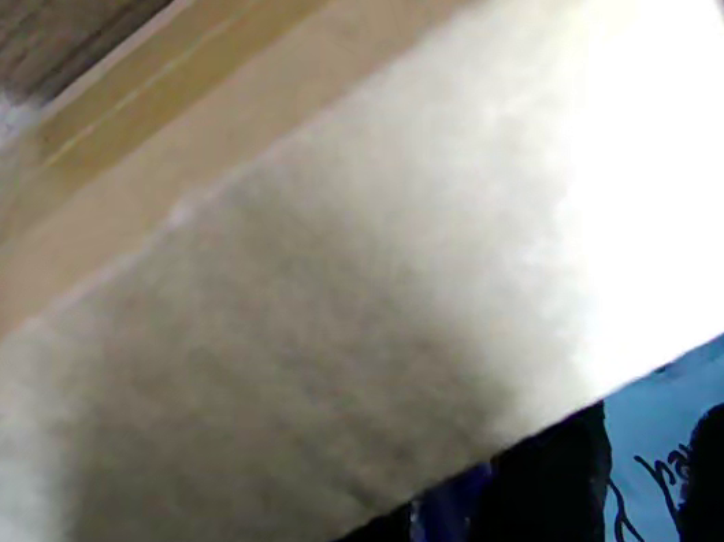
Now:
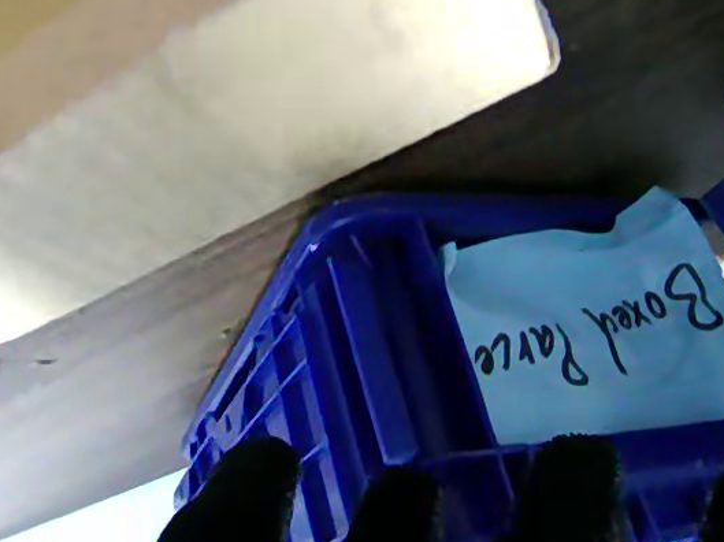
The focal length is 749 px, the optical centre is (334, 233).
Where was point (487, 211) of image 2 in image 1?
hidden
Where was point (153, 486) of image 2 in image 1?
out of view
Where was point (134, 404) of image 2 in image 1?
hidden
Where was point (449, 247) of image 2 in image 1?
hidden
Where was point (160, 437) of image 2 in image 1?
hidden
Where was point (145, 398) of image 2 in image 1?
hidden
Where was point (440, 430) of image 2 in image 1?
out of view
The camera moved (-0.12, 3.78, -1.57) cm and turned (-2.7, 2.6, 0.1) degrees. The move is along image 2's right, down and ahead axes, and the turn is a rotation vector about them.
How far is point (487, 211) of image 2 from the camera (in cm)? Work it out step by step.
Same point in image 1: hidden, so can't triangulate
Depth by eye ≈ 28.6 cm
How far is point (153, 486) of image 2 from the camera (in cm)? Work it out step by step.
Same point in image 1: out of view, so can't triangulate
Depth by eye ≈ 59.4 cm
